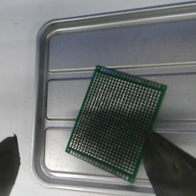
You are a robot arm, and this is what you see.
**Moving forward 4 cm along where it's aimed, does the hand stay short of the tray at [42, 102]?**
Yes

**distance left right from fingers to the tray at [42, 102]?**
I'd say 3.6 cm to the left.

